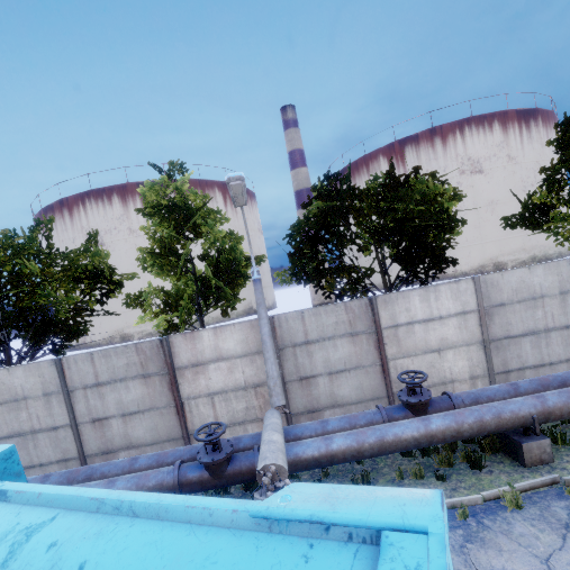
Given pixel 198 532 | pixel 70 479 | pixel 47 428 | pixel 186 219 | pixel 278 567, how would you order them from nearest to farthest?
pixel 278 567 → pixel 198 532 → pixel 70 479 → pixel 47 428 → pixel 186 219

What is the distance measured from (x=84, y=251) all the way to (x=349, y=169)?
11664mm

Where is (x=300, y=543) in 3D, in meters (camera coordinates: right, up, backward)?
(0.10, -1.73, -2.28)

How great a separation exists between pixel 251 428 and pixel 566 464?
23.2ft

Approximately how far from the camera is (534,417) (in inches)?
271

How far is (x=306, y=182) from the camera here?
230 feet

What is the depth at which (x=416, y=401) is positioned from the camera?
25.2 ft

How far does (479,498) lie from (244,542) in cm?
563

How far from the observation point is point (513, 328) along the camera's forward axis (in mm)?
10096

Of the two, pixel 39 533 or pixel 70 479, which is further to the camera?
pixel 70 479

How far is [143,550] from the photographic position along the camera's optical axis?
2562 millimetres

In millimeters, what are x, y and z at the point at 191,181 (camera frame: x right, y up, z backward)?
(-19551, 21310, -76661)

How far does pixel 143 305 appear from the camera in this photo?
1533 centimetres

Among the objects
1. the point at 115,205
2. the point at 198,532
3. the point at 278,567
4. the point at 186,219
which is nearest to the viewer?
the point at 278,567

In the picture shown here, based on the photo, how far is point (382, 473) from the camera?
7.66m

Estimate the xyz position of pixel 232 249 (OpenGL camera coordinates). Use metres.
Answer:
(-2.19, 1.43, -14.97)

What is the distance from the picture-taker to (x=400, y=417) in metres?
7.84

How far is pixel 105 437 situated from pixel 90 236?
9936 mm

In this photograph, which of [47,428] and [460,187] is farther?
[460,187]

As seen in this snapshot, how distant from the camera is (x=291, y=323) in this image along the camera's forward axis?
9.89 metres

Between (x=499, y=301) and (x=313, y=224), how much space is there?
626 centimetres

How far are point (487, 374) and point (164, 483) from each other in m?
8.79

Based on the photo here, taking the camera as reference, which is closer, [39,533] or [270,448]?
[39,533]
